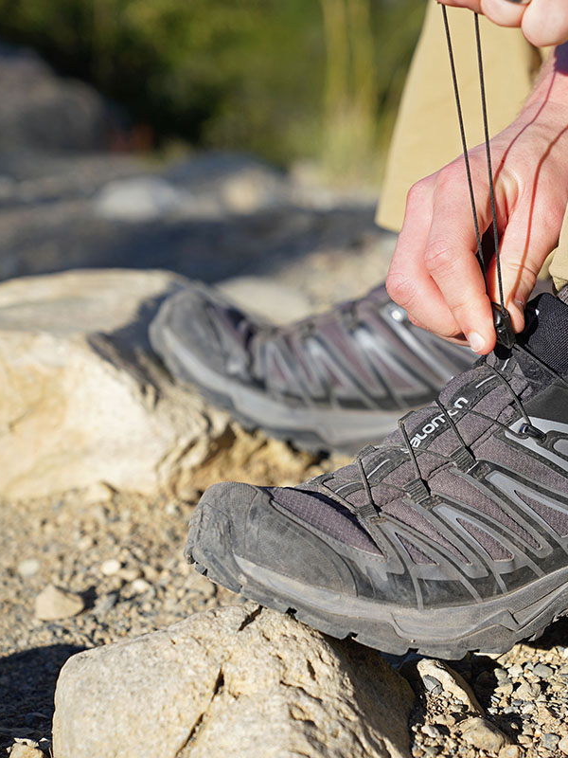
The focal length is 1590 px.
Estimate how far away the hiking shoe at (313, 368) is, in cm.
107.1
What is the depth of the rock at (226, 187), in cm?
281.2
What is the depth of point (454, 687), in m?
0.811
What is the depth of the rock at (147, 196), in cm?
234.7
